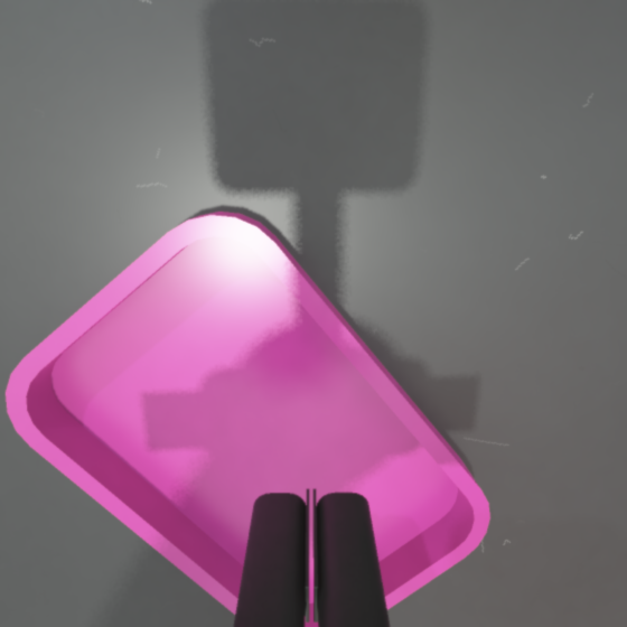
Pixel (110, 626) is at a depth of 173 millimeters.
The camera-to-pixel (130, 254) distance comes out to 133 millimeters.
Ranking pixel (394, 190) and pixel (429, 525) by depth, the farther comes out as pixel (429, 525).
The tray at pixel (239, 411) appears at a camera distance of 147 millimeters.
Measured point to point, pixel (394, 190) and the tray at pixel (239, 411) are 87 millimeters apart.
